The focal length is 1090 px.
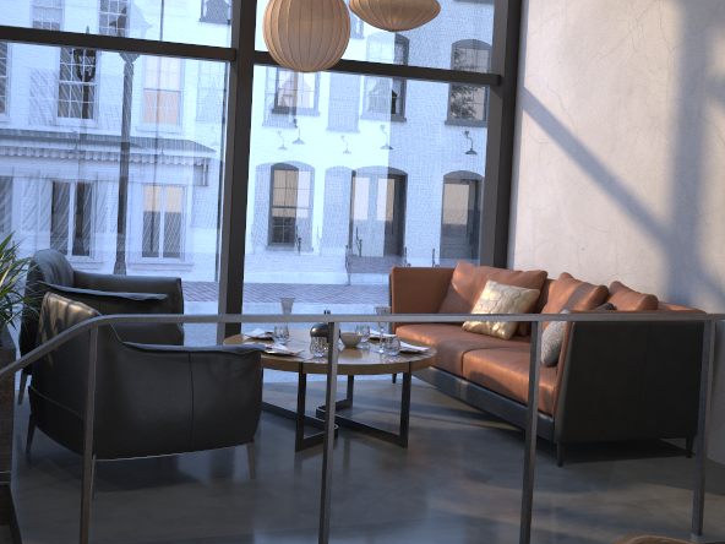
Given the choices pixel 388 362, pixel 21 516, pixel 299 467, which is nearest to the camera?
pixel 21 516

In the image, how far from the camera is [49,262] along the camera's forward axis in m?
5.75

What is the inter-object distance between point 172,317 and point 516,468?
226cm

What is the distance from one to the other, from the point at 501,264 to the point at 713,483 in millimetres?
2666

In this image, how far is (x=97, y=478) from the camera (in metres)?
4.60

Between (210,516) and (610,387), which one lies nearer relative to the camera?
(210,516)

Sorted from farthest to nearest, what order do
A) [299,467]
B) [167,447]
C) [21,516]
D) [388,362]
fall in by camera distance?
[388,362], [299,467], [167,447], [21,516]

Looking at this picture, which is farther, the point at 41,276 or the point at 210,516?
the point at 41,276

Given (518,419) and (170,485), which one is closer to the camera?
(170,485)

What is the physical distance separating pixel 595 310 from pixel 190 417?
6.29ft

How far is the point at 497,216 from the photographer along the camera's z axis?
726cm

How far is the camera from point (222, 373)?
14.8ft

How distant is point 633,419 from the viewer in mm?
5169

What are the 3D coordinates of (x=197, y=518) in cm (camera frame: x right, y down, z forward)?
(-61, 92, 414)

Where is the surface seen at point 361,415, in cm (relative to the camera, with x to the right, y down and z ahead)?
(0, 78, 598)

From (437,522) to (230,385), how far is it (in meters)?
1.02

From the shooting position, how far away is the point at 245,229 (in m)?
6.65

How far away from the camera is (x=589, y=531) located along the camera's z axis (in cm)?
418

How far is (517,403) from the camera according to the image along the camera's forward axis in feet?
17.8

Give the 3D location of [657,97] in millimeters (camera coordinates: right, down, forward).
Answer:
(1595, -944, 5776)

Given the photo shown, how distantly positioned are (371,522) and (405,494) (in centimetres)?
41

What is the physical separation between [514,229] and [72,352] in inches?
142

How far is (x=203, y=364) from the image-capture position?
14.7 feet
